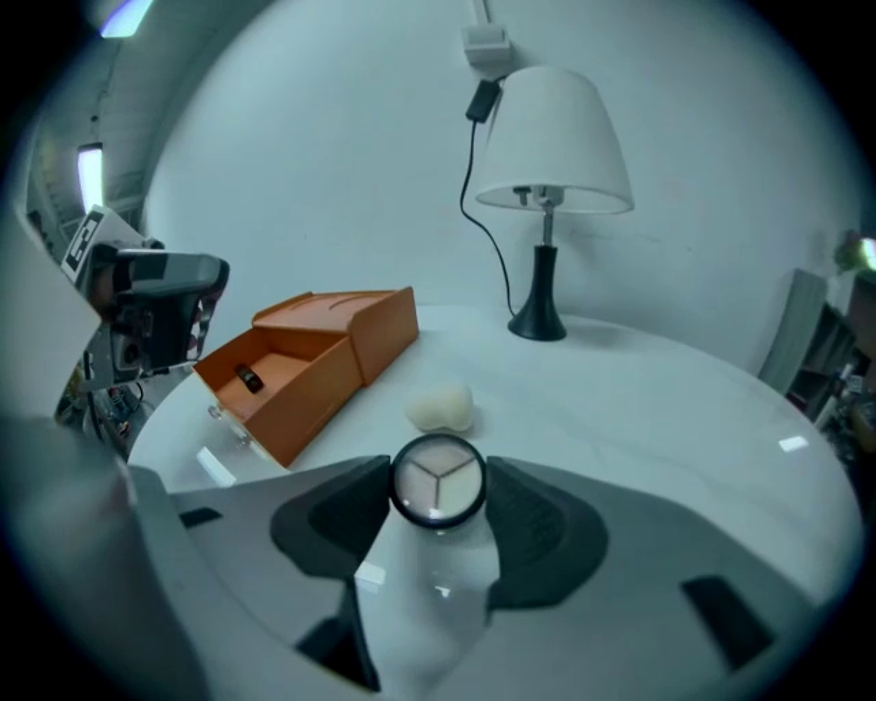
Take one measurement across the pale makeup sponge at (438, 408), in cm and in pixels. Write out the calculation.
Real size ≈ 5.5 cm
Edges: (405, 408), (474, 408)
Apparent size = 474 - 405 = 69 px
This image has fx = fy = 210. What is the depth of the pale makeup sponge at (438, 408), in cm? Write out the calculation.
Depth = focal length · real size / apparent size = 210 · 5.5 / 69 = 16.7 cm
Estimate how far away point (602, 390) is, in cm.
18.9
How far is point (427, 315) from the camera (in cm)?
42.7
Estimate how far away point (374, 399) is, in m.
0.210
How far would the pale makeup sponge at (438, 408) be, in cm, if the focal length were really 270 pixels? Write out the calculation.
Depth = focal length · real size / apparent size = 270 · 5.5 / 69 = 21.5 cm
